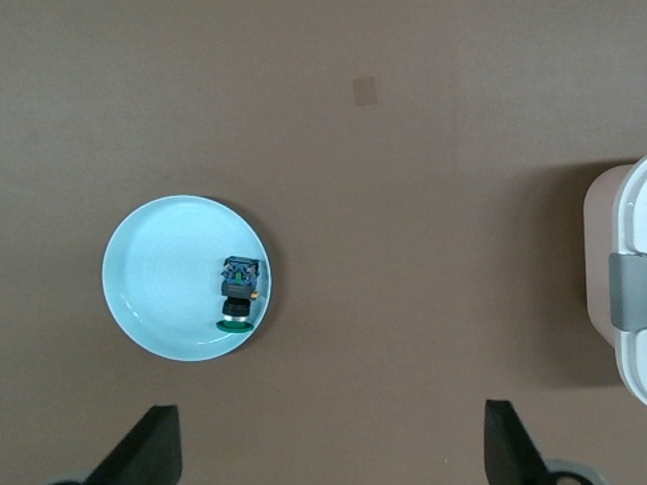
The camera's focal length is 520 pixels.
### For a two-finger grasp, how wide is the light blue plate at (169, 249) in centimeters? Format: JSON
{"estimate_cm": 18.5}

